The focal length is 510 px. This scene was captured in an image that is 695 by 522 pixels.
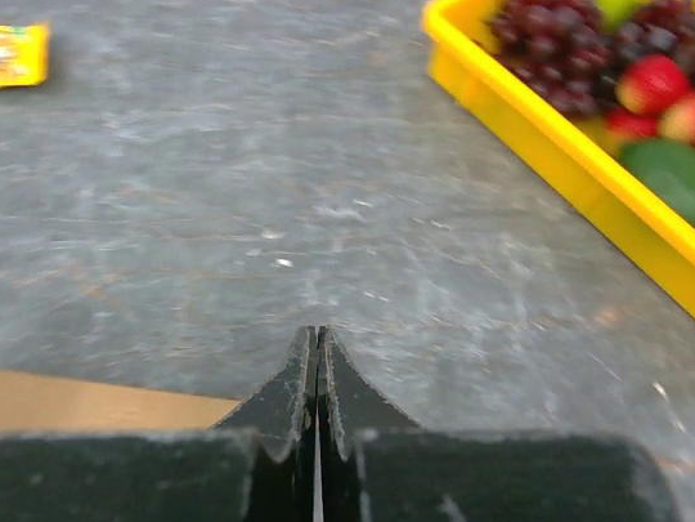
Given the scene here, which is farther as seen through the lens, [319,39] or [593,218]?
[319,39]

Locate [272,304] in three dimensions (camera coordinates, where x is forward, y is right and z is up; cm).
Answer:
(34.4, -5.2, -3.0)

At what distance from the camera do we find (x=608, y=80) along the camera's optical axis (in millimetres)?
395

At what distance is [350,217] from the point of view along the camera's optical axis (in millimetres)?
378

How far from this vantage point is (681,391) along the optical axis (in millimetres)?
340

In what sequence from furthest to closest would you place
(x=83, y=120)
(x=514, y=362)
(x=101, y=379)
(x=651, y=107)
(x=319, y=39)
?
1. (x=319, y=39)
2. (x=83, y=120)
3. (x=651, y=107)
4. (x=514, y=362)
5. (x=101, y=379)

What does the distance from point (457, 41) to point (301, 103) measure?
130 millimetres

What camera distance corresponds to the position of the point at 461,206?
389mm

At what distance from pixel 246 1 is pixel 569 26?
0.28m

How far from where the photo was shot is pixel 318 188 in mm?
387

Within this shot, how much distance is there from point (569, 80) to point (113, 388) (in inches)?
15.05

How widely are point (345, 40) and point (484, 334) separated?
286mm

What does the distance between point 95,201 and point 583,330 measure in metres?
0.36

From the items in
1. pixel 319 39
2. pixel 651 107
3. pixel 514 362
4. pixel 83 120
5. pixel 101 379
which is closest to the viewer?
pixel 101 379

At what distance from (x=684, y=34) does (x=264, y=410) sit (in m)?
0.44

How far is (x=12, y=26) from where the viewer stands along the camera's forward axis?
1.437 feet

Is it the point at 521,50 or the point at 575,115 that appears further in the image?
the point at 521,50

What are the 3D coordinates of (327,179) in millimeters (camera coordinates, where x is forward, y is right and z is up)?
(391, -16, 62)

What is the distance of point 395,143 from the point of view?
1.347 ft

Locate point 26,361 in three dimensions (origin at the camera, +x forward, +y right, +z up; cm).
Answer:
(31.5, -21.0, -6.6)

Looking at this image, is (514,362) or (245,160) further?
(245,160)

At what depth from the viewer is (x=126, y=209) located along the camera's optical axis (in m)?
0.37

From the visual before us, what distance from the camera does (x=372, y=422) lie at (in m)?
0.08
